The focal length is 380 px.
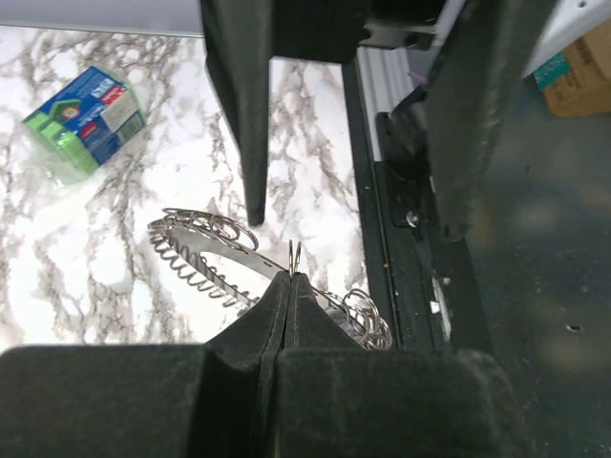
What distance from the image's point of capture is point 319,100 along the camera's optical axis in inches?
24.01

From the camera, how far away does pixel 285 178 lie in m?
0.55

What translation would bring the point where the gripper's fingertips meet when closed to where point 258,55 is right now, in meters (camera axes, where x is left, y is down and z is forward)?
(0.007, -0.066, -0.051)

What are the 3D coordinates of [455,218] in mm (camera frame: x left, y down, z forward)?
(-48, -5, 122)

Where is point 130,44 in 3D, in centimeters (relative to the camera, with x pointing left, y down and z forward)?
(28.7, -30.5, 59.7)

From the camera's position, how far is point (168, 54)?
60.0 centimetres

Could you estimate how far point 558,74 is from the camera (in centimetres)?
63.7

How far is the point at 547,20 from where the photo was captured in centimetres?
10.2

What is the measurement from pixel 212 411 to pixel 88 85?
0.55m

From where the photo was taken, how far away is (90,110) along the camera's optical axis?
461 mm

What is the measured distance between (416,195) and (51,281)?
503 millimetres

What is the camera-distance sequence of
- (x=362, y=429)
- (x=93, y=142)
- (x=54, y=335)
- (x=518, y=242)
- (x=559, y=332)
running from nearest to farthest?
(x=362, y=429) → (x=54, y=335) → (x=93, y=142) → (x=559, y=332) → (x=518, y=242)

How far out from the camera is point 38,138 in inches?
18.20

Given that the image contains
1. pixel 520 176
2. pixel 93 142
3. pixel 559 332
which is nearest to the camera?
pixel 93 142

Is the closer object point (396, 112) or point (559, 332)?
point (396, 112)

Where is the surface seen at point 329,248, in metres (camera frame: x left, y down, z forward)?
(-0.030, 0.021, 0.520)

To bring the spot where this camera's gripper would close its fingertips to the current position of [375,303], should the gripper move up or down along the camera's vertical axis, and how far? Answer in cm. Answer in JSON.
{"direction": "down", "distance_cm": 7.6}

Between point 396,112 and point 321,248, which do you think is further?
point 321,248

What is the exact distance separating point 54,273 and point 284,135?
0.36 metres

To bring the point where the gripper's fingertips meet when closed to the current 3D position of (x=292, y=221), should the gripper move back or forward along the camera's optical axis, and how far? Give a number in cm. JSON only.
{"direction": "forward", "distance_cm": 37.8}

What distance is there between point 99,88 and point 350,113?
1.197ft

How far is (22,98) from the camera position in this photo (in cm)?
53.5

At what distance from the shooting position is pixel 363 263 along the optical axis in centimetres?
51.9

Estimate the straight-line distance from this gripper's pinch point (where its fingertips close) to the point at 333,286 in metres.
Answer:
0.36

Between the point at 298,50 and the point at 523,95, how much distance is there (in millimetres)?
681

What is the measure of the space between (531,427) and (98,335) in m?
0.55

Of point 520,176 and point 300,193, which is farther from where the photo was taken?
point 520,176
